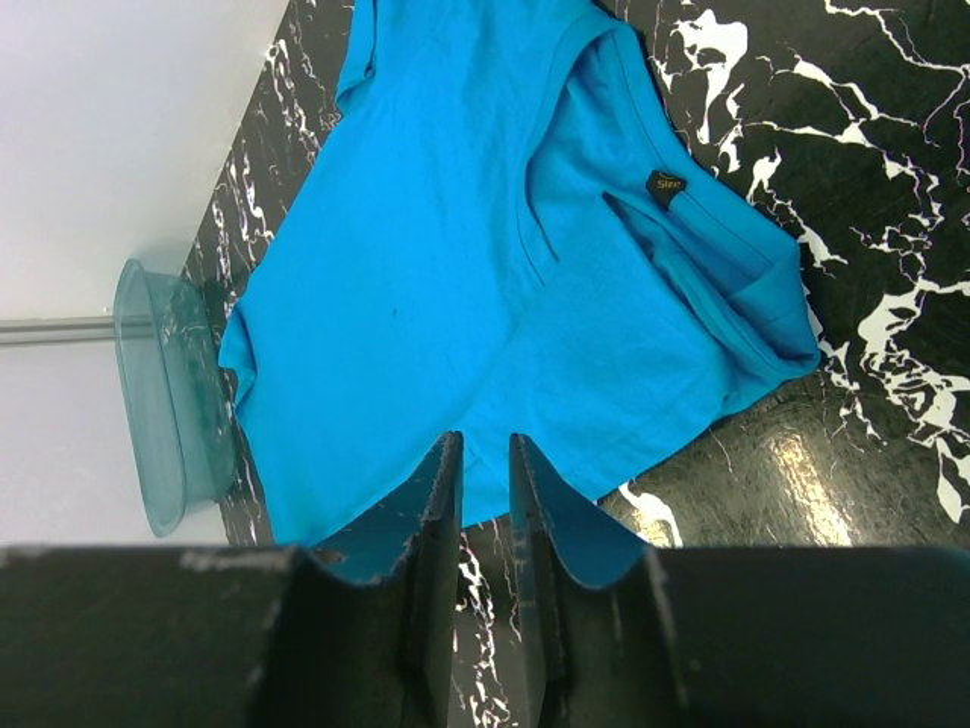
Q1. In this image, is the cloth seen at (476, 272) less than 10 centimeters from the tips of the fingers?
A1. Nope.

